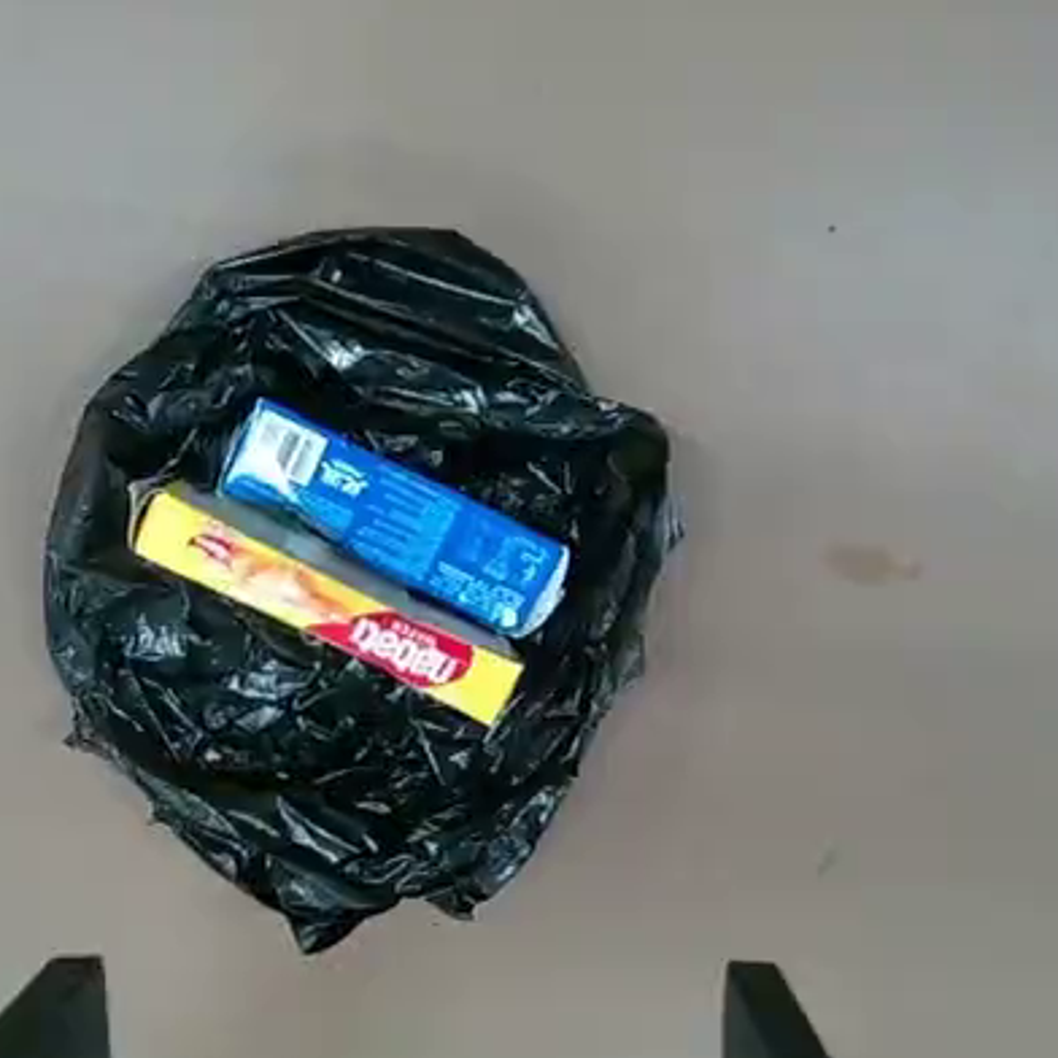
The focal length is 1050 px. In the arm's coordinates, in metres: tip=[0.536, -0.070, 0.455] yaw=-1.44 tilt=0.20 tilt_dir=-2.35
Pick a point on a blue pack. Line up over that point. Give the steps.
Blue pack: pixel (392, 522)
Where the gripper would land: (378, 522)
Offset right in the image ~ 0.008 m
Offset up in the image ~ -0.001 m
Image right, in the arm's axes = (cos(yaw), sin(yaw)) = (cos(-1.44), sin(-1.44)) = (0.130, -0.991)
Image up, in the arm's axes = (-sin(yaw), cos(yaw)) = (0.991, 0.130)
Move = offset right * image right + offset up * image up = 0.008 * (0.130, -0.991) + (-0.001) * (0.991, 0.130) = (0.000, -0.008) m
Goal = tip + move = (0.536, -0.070) + (0.000, -0.008) = (0.536, -0.078) m
Length of the move = sqrt(0.000**2 + (-0.008)**2) = 0.008 m
Already lined up (within 0.02 m)? 0.008 < 0.02, so yes
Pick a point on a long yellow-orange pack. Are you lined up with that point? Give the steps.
Long yellow-orange pack: pixel (325, 605)
Where the gripper would land: (378, 522)
Offset right in the image ~ -0.027 m
Offset up in the image ~ -0.035 m
Image right, in the arm's axes = (cos(yaw), sin(yaw)) = (cos(-1.44), sin(-1.44)) = (0.130, -0.991)
Image up, in the arm's axes = (-sin(yaw), cos(yaw)) = (0.991, 0.130)
Move = offset right * image right + offset up * image up = -0.027 * (0.130, -0.991) + (-0.035) * (0.991, 0.130) = (-0.038, 0.022) m
Goal = tip + move = (0.536, -0.070) + (-0.038, 0.022) = (0.498, -0.048) m
Length of the move = sqrt((-0.038)**2 + 0.022**2) = 0.044 m
Lined up (within 0.02 m)? 0.044 >= 0.02, so no
